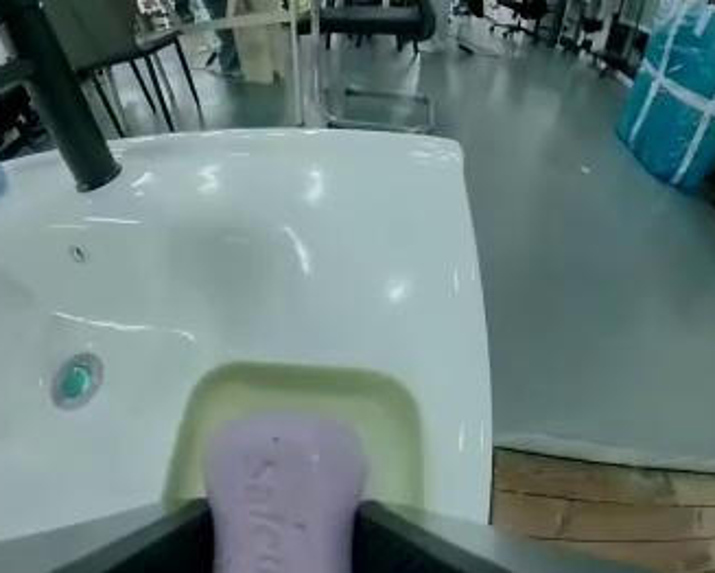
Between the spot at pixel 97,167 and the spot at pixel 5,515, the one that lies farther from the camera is the spot at pixel 97,167.
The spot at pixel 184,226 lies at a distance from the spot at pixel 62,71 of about 163 mm.
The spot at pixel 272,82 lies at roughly 1893 mm from the camera.
